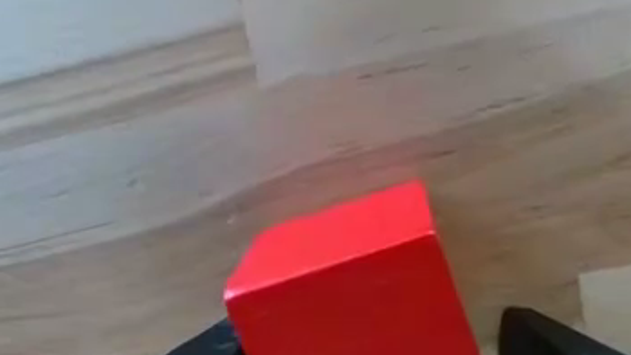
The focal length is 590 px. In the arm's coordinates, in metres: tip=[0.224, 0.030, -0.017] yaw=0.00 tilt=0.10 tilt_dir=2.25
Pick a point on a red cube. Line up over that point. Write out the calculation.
Red cube: at (359, 318)
Where the gripper would land: (400, 334)
Offset right in the image ≈ -0.006 m
Offset up in the image ≈ 0.014 m
Image right, in the arm's axes = (cos(yaw), sin(yaw)) = (cos(0.00), sin(0.00)) = (1.000, 0.000)
Image up, in the arm's axes = (-sin(yaw), cos(yaw)) = (0.000, 1.000)
Move = offset right · image right + offset up · image up = -0.006 · (1.000, 0.000) + 0.014 · (0.000, 1.000) = (-0.006, 0.014) m
Goal = tip + move = (0.224, 0.030) + (-0.006, 0.014) = (0.218, 0.044) m
Distance to move = √((-0.006)² + 0.014²) = 0.015 m
Lined up already (within 0.02 m)? 0.015 < 0.02, so yes
